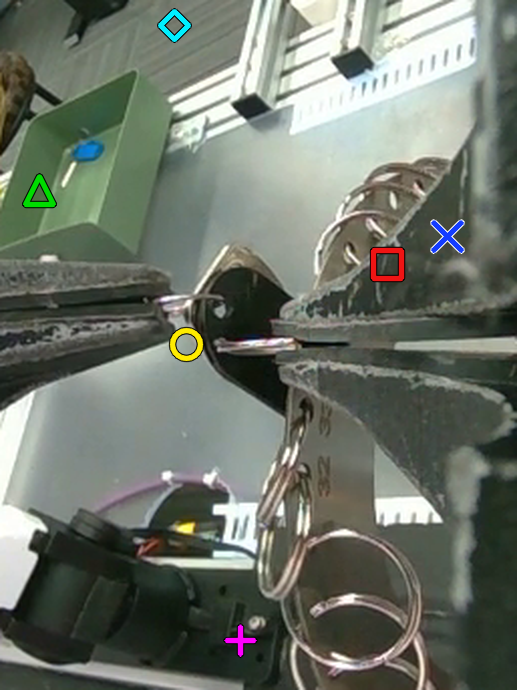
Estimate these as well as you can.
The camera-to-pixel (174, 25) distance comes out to 278 centimetres.
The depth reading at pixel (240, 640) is 55 centimetres.
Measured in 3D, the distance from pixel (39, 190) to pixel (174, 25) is 200 centimetres.
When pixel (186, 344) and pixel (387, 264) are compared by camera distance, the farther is pixel (186, 344).
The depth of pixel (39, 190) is 97 centimetres.
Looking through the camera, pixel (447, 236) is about 8 centimetres away.
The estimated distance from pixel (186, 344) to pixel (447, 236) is 66 centimetres.
